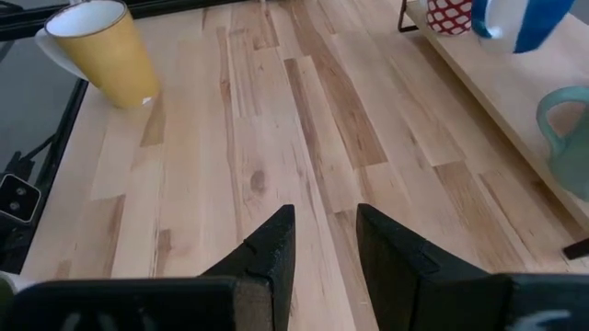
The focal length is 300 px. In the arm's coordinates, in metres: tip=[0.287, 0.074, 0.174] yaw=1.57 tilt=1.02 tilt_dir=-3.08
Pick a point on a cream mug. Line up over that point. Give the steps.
Cream mug: pixel (88, 38)
Spot straight below the gripper: (334, 318)
Offset right in the image ~ -0.263 m
Offset up in the image ~ 0.271 m
Image right, in the arm's axes = (cos(yaw), sin(yaw)) = (cos(1.57), sin(1.57)) = (0.001, 1.000)
Image up, in the arm's axes = (-sin(yaw), cos(yaw)) = (-1.000, 0.001)
Move = offset right * image right + offset up * image up = -0.263 * (0.001, 1.000) + 0.271 * (-1.000, 0.001) = (-0.271, -0.263) m
Target = tip + move = (0.287, 0.074) + (-0.271, -0.263) = (0.016, -0.189) m
Distance to move = sqrt((-0.271)**2 + (-0.263)**2) = 0.378 m
Lined up already (within 0.02 m)? 0.378 >= 0.02, so no
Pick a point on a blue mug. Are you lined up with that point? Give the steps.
Blue mug: pixel (513, 23)
Spot straight below the gripper: (334, 318)
Offset right in the image ~ 0.189 m
Offset up in the image ~ 0.233 m
Image right, in the arm's axes = (cos(yaw), sin(yaw)) = (cos(1.57), sin(1.57)) = (0.001, 1.000)
Image up, in the arm's axes = (-sin(yaw), cos(yaw)) = (-1.000, 0.001)
Move = offset right * image right + offset up * image up = 0.189 * (0.001, 1.000) + 0.233 * (-1.000, 0.001) = (-0.233, 0.189) m
Target = tip + move = (0.287, 0.074) + (-0.233, 0.189) = (0.054, 0.263) m
Distance to move = sqrt((-0.233)**2 + 0.189**2) = 0.300 m
Lined up (within 0.02 m)? 0.300 >= 0.02, so no
